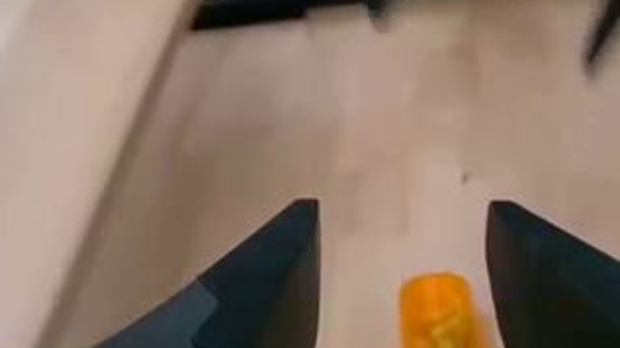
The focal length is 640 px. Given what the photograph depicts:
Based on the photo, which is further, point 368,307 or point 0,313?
point 368,307

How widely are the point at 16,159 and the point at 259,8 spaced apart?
0.998 feet

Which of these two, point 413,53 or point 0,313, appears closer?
point 0,313

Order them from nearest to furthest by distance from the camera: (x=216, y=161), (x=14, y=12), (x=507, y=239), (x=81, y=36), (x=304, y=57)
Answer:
1. (x=507, y=239)
2. (x=81, y=36)
3. (x=14, y=12)
4. (x=216, y=161)
5. (x=304, y=57)

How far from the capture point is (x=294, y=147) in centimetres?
45.3

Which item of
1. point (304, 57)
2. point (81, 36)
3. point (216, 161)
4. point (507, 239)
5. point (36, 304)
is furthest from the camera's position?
point (304, 57)

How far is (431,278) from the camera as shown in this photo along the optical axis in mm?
328

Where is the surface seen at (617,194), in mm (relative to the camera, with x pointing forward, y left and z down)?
(360, -179, 12)

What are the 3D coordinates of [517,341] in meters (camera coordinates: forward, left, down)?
(0.091, -0.030, 0.024)

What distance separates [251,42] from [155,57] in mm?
236

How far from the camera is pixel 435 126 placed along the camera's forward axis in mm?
428

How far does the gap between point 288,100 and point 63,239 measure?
0.26 metres

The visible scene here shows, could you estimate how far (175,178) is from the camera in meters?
0.47

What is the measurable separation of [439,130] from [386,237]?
89 mm

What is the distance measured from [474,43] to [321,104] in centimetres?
12.3

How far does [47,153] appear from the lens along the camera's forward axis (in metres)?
0.29

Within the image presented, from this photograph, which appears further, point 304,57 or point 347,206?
point 304,57

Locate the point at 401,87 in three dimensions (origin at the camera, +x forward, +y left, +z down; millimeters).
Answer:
(459, -68, -64)

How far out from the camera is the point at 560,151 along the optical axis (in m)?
0.39

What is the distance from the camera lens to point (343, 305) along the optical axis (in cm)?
36.8

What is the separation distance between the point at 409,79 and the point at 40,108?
0.843ft

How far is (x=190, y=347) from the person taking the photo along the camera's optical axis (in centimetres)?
6.2

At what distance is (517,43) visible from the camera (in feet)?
1.49
